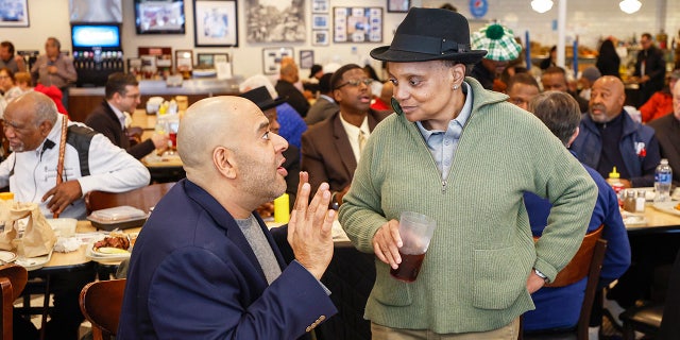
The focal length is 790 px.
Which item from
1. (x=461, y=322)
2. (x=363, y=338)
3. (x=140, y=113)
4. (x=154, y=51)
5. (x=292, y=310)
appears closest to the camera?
(x=292, y=310)

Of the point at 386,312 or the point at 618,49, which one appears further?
the point at 618,49

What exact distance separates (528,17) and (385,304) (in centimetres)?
1413

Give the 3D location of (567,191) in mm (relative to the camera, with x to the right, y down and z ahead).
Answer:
(747, 71, 2598)

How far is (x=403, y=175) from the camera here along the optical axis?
254cm

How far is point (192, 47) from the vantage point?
1493 cm

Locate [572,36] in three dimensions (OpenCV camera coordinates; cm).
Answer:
(468, -269, 1596)

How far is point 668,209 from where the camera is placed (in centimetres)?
437

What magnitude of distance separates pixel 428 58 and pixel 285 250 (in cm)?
74

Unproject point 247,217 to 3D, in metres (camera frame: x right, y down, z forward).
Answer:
(-0.25, 0.13, 2.13)

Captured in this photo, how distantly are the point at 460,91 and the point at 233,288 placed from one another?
1129mm

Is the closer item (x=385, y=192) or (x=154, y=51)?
(x=385, y=192)

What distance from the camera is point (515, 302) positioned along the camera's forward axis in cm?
256

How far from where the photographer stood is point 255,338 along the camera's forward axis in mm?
1824

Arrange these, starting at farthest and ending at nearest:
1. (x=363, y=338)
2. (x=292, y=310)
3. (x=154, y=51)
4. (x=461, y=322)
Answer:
(x=154, y=51) > (x=363, y=338) > (x=461, y=322) > (x=292, y=310)

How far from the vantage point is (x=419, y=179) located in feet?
8.20

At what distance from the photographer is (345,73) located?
5.31m

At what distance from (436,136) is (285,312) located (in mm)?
956

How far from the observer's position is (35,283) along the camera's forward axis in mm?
4324

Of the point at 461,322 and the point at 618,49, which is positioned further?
the point at 618,49

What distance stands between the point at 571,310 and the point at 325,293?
66.1 inches

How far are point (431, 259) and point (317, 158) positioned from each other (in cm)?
251

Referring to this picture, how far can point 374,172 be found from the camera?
8.77ft
